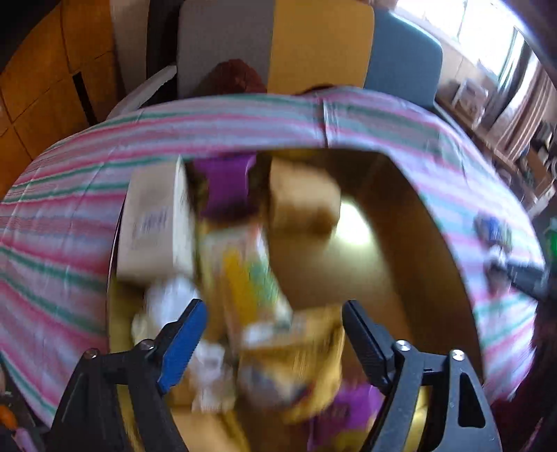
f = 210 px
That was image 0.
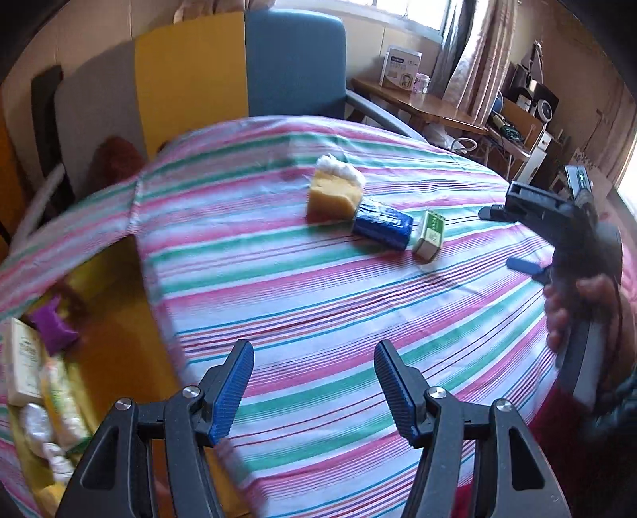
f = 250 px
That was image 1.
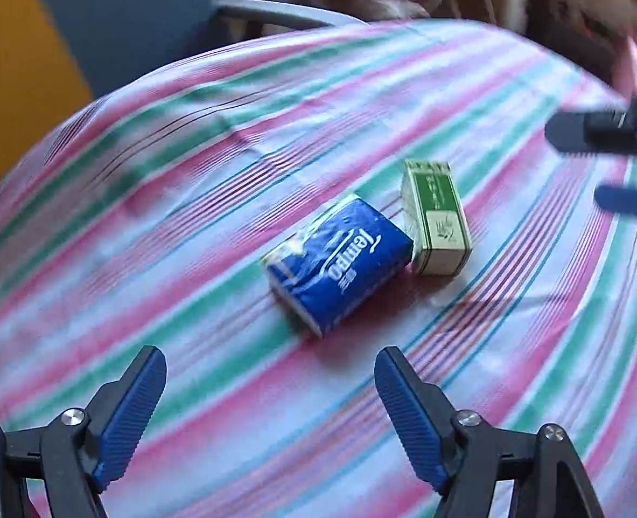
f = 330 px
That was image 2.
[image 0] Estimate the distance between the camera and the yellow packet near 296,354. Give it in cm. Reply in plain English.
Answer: The depth of the yellow packet near 296,354 is 10.8 centimeters.
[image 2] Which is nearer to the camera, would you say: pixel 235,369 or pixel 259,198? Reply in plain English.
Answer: In the comparison between pixel 235,369 and pixel 259,198, the closer to the camera is pixel 235,369.
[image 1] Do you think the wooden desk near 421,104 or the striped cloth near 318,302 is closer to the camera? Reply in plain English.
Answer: When the wooden desk near 421,104 and the striped cloth near 318,302 are compared by distance to the camera, the closer is the striped cloth.
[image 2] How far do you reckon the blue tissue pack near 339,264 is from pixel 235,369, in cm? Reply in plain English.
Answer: Measured in 3D, the distance from the blue tissue pack near 339,264 to pixel 235,369 is 8.5 centimeters.
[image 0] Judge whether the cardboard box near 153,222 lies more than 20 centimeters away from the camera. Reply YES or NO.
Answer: NO.
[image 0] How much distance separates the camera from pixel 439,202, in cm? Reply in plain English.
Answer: Judging by eye, pixel 439,202 is 26.7 centimeters from the camera.
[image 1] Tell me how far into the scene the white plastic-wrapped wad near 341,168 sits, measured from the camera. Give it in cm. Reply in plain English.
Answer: The distance from the camera to the white plastic-wrapped wad near 341,168 comes out to 32.8 centimeters.
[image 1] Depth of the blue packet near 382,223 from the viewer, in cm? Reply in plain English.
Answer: Seen from the camera, the blue packet near 382,223 lies at a depth of 28.8 centimeters.
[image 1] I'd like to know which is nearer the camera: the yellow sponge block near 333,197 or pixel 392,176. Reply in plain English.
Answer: The yellow sponge block near 333,197 and pixel 392,176 differ in depth, and the closer of them is the yellow sponge block near 333,197.
